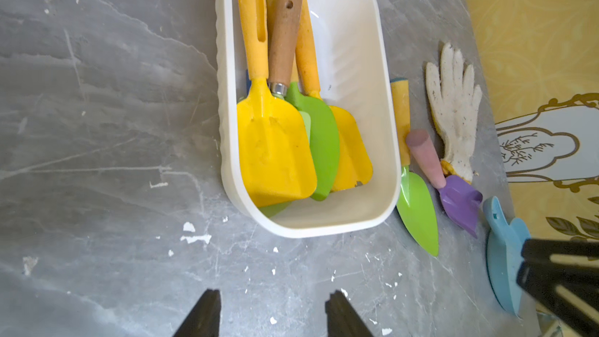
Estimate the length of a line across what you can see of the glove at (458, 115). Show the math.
Actual span ~ 22.3 cm
Endpoints: (445, 44), (471, 181)
Span in pixels = sqrt((471 - 445)**2 + (181 - 44)**2) = 139 px
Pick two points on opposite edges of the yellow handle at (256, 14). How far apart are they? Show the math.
Actual span ~ 2.1 cm
Endpoints: (240, 16), (266, 14)
Span in pixels = sqrt((266 - 240)**2 + (16 - 14)**2) = 26 px
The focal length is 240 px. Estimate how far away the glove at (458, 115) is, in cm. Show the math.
Distance from the camera = focal length * actual span / span in pixels = 240 * 22.3 / 139 = 38.5 cm
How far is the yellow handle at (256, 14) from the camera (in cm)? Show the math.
Distance from the camera = focal length * actual span / span in pixels = 240 * 2.1 / 26 = 19.4 cm
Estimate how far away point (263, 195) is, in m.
0.20
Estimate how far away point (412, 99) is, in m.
0.37
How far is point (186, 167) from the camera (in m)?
0.20
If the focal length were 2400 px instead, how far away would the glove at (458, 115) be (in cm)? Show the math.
Distance from the camera = focal length * actual span / span in pixels = 2400 * 22.3 / 139 = 385.0 cm
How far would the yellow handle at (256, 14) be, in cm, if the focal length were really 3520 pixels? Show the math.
Distance from the camera = focal length * actual span / span in pixels = 3520 * 2.1 / 26 = 284.3 cm
